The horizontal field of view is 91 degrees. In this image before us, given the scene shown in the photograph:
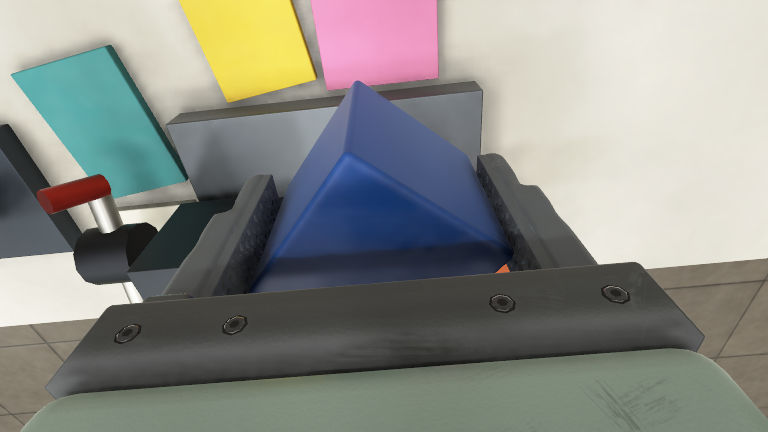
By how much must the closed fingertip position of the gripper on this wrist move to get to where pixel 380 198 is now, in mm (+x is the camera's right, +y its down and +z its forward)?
(2, 9, -63)

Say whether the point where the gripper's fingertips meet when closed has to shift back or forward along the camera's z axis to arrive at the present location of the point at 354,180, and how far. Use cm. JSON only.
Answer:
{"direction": "back", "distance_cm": 6.6}

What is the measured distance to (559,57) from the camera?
0.44 metres

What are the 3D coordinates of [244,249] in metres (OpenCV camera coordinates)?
(-0.045, 0.011, 0.121)

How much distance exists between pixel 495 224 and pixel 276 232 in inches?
2.88

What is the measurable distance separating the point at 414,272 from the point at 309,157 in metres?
0.07

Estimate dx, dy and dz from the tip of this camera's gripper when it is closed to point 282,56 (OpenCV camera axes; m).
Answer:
(-0.108, -0.162, 0.255)

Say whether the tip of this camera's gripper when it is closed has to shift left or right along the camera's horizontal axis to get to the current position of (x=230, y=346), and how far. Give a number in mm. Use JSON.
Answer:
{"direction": "left", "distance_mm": 24}

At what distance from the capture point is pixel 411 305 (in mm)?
72

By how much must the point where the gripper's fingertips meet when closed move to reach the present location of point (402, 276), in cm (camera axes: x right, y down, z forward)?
(0.9, 3.2, -4.7)

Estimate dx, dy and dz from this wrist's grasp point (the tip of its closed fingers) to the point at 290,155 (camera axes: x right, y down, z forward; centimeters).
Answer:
(-10.9, -5.9, 29.2)

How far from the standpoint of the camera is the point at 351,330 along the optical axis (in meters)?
0.07

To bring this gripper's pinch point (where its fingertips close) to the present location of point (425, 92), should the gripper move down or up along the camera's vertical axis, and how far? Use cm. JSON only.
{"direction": "up", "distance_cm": 12.6}

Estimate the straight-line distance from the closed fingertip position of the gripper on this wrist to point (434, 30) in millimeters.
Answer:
311

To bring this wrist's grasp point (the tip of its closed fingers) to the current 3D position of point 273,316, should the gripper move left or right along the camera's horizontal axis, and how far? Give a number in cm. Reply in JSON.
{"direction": "left", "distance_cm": 1.8}

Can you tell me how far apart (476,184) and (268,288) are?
0.08m

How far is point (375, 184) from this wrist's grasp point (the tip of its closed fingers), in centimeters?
6.6

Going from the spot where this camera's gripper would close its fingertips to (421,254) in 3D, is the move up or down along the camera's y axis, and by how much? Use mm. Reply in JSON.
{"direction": "down", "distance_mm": 25}

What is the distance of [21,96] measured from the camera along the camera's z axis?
449mm

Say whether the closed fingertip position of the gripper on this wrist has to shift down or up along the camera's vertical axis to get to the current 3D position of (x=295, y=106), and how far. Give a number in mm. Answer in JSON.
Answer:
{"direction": "up", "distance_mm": 112}
